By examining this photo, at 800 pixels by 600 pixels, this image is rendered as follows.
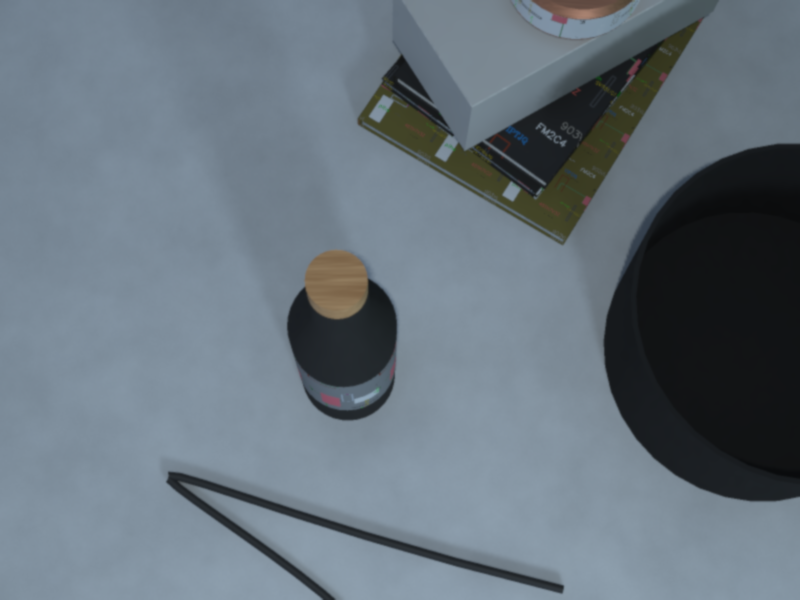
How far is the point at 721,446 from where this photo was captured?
0.839 metres

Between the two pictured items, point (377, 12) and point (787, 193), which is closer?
point (787, 193)

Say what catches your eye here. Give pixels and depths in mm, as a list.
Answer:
- bottle [343, 337]: 676 mm

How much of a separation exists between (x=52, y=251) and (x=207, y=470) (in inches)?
7.07

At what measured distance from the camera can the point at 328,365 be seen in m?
0.700

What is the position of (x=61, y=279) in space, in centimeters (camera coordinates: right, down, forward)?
(-22.2, -1.3, 86.5)

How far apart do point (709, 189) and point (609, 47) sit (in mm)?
109

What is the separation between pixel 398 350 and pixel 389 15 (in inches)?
9.35

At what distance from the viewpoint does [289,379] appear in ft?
2.790

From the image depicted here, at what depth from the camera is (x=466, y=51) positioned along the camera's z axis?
0.793 m

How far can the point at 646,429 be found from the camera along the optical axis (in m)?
0.804

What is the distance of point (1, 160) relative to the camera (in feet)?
2.904

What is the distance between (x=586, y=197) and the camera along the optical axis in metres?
0.871

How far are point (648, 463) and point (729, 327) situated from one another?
0.104 metres

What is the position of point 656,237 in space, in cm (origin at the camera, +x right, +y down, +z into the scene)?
(16.4, -4.0, 84.7)

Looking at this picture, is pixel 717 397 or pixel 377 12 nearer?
pixel 717 397

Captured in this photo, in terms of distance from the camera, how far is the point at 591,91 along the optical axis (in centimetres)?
86.6
